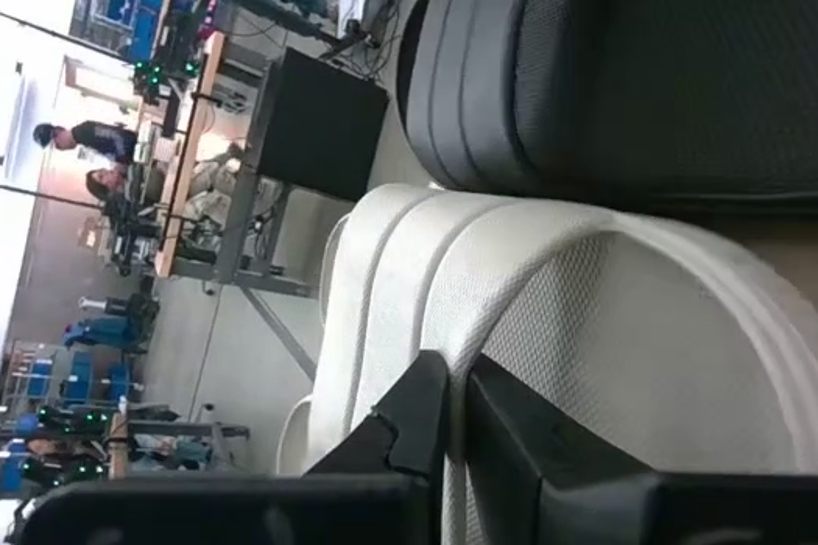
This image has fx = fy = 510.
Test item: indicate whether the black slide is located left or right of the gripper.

right

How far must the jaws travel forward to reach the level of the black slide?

0.025 meters

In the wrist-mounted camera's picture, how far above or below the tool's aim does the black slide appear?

0.054 meters up

